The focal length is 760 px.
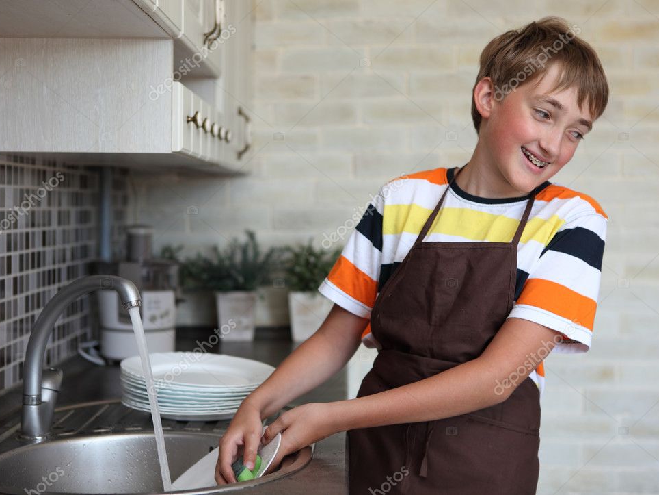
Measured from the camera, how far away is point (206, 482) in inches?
42.0

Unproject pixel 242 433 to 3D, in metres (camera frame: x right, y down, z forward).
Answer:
(-0.12, 0.26, 1.05)

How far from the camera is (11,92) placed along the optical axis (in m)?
1.24

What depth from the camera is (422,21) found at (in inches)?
90.2

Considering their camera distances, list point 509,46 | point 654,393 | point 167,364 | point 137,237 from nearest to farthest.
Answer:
point 509,46
point 167,364
point 137,237
point 654,393

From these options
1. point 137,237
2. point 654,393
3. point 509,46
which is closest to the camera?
point 509,46

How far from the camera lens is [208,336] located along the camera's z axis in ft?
7.53

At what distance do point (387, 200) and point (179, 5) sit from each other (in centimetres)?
47

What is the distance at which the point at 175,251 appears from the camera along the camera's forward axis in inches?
92.9

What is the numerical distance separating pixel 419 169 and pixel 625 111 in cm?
64

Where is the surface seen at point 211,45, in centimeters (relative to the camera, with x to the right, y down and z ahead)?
(-25, -42, 159)

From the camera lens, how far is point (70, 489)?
122 cm

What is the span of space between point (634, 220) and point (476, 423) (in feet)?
4.88

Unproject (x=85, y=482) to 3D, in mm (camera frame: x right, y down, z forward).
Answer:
(-398, 383, 1235)

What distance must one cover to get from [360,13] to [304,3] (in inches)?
6.8

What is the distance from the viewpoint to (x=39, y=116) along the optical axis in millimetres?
1244

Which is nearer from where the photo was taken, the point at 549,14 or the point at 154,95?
the point at 154,95

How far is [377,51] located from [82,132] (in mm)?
1252

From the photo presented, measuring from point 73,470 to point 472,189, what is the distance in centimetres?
78

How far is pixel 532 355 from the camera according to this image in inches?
39.2

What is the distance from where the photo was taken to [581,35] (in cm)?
227

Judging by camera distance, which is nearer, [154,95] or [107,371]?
[154,95]

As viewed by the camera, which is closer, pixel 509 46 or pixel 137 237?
pixel 509 46
